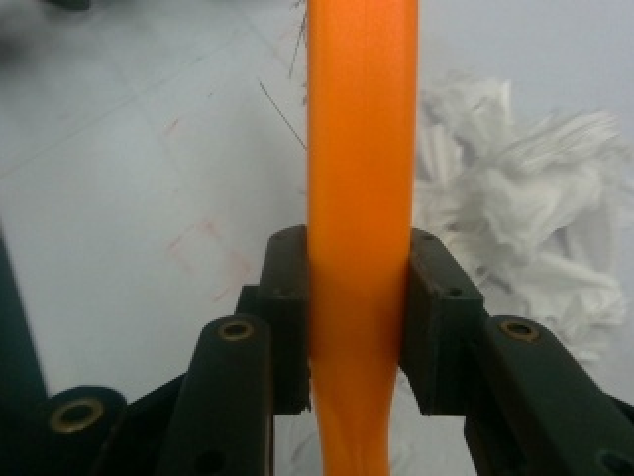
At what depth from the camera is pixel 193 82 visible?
276 mm

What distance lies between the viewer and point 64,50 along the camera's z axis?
0.307 m

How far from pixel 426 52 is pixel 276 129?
100mm

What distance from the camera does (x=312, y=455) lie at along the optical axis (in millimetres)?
175

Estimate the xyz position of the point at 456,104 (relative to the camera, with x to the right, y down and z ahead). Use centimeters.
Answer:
(7.6, -7.3, 23.4)

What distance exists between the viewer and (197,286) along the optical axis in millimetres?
215

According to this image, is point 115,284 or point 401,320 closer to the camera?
point 401,320

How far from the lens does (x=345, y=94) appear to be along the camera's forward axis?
8.3cm

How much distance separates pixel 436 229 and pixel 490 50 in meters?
0.122

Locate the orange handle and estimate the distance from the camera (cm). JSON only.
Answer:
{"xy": [359, 199], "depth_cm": 8.7}

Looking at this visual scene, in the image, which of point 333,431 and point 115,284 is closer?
point 333,431

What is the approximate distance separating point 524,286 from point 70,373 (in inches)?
8.52

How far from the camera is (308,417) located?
7.13 inches

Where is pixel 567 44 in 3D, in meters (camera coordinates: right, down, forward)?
(0.140, -0.108, 0.241)

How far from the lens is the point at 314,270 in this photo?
91 mm

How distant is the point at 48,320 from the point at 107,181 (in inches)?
3.32

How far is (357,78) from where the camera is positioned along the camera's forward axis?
0.272 feet

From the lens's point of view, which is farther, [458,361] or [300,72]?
[300,72]
